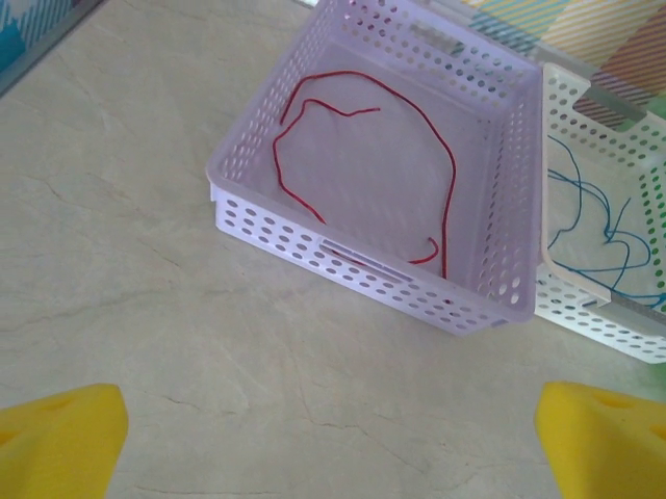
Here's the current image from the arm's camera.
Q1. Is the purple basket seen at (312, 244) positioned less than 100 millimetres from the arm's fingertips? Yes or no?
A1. No

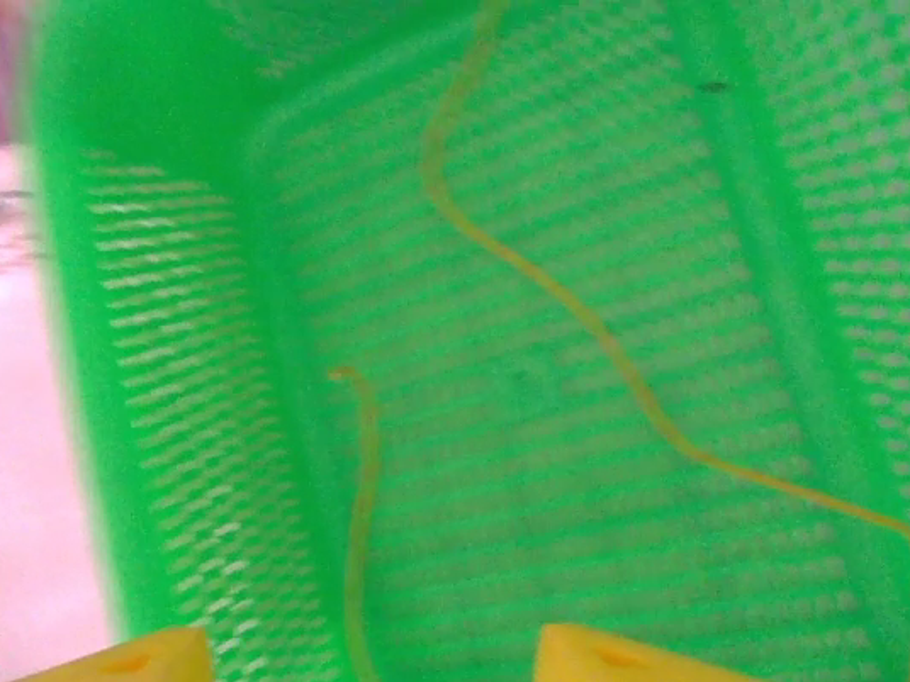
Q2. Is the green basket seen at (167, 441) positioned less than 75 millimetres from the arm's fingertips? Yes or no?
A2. No

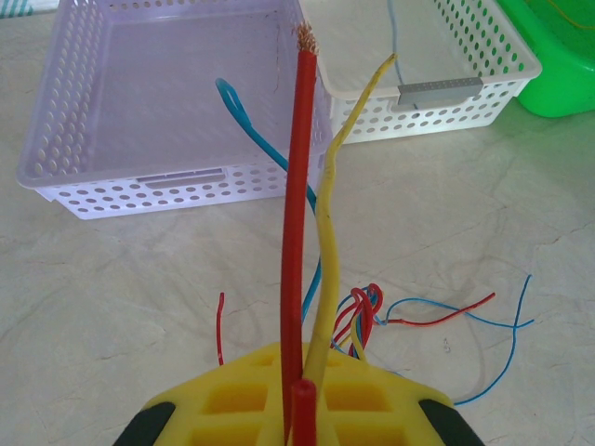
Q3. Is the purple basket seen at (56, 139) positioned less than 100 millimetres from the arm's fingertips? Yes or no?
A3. No

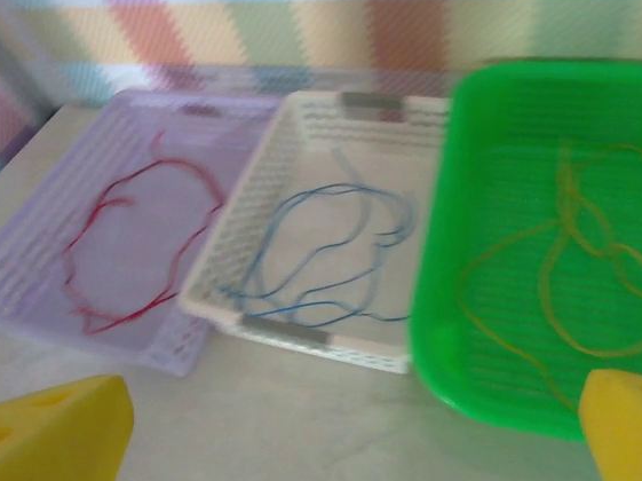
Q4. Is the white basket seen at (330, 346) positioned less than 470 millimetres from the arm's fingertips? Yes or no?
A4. Yes

